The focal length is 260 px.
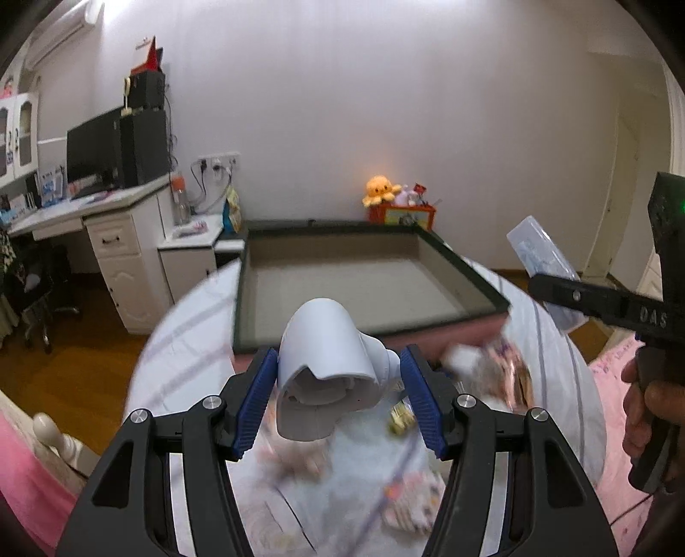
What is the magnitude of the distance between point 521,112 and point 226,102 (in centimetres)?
185.8

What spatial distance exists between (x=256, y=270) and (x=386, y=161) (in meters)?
1.248

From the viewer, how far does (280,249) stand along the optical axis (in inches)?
15.19

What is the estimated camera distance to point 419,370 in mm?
92

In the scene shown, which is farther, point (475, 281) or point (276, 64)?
point (276, 64)

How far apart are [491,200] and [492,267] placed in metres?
0.565

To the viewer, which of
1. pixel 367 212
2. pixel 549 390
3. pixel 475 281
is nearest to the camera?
pixel 549 390

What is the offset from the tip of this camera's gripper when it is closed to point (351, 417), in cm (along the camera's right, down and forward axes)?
(1.3, 7.4, 6.4)

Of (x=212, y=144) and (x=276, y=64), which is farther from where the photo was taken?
(x=212, y=144)

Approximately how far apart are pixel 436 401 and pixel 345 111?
1.445 m

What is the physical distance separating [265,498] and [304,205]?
1.431m

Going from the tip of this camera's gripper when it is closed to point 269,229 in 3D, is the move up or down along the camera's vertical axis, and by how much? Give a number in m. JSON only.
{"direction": "up", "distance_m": 0.111}

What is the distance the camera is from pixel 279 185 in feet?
4.436

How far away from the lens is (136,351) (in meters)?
1.024

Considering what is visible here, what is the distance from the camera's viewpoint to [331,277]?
0.367 metres

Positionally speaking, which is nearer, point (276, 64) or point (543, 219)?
point (276, 64)

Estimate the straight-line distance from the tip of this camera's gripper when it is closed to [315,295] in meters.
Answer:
0.199

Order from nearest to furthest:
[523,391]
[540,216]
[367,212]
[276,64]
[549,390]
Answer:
[523,391] → [549,390] → [276,64] → [367,212] → [540,216]

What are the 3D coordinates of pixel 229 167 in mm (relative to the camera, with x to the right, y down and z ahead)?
(-577, -619, 1250)

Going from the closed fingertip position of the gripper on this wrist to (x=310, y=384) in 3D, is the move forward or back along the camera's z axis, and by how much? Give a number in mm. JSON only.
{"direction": "back", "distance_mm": 21}

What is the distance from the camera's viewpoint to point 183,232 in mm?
1141

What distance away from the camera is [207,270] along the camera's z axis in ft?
3.770

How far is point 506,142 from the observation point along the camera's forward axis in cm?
131.1

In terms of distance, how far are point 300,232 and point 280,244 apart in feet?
0.116

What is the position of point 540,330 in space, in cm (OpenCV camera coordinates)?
(29.0, 6.8, 28.7)

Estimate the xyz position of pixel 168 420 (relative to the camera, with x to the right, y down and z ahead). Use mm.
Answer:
(-56, 45, 65)

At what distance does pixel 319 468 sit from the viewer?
0.446ft
